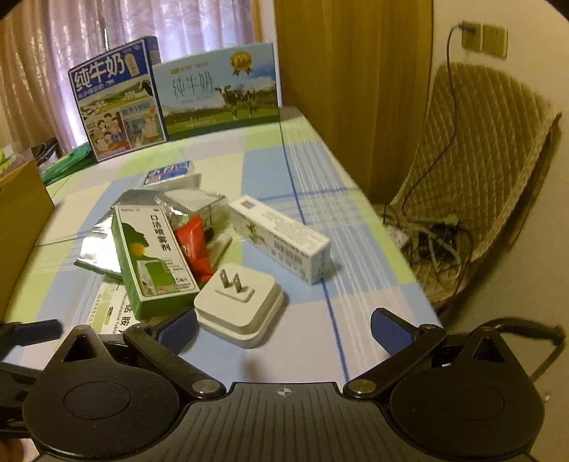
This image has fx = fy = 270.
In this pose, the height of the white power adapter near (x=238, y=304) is 4.2 centimetres.
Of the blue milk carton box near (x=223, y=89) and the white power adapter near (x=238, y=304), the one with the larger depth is the blue milk carton box.
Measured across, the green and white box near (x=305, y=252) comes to 4.6 centimetres.
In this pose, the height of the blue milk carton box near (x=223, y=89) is 18.9 centimetres.
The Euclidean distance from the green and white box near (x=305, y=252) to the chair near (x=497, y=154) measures 55.8 centimetres.
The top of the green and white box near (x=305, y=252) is 3.9 centimetres above the table.
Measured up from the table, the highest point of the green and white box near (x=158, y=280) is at 7.7 centimetres.
